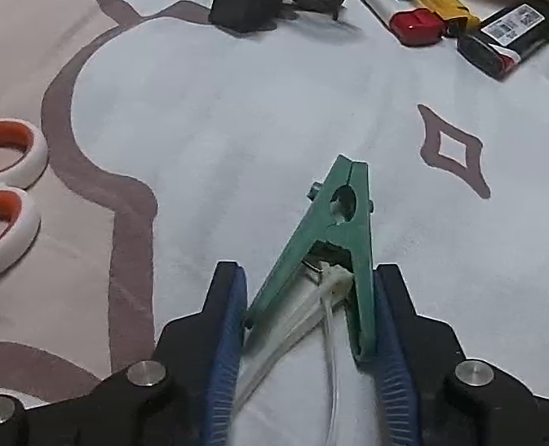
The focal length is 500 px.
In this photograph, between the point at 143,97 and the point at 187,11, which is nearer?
the point at 143,97

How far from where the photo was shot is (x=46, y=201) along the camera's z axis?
0.430ft

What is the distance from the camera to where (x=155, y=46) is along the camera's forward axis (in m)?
0.174

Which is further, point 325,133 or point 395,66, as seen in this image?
point 395,66

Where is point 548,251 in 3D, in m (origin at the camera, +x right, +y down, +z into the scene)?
(0.080, 0.011, 0.133)

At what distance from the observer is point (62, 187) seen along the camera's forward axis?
134mm

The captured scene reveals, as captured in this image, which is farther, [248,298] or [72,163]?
[72,163]

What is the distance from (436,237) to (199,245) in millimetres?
63

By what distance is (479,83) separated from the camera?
0.581ft

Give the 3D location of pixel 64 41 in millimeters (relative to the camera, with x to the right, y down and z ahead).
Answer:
(-83, -68, 176)

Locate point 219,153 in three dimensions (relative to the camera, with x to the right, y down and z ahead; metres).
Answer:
(-0.016, -0.020, 0.144)

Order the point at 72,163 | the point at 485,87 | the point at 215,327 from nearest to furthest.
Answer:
the point at 215,327 → the point at 72,163 → the point at 485,87

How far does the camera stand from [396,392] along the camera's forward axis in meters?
0.089

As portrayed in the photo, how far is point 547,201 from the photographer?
144 mm

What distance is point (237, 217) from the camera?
13.2 cm

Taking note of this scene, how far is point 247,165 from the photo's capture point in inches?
5.60

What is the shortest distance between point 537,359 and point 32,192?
144mm

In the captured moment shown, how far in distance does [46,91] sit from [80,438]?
128mm

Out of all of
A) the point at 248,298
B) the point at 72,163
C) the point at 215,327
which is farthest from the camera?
the point at 72,163

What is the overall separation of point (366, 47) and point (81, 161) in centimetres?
11.2

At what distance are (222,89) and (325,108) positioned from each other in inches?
1.36

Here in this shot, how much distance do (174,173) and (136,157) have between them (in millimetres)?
13

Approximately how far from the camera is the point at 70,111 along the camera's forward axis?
152 millimetres
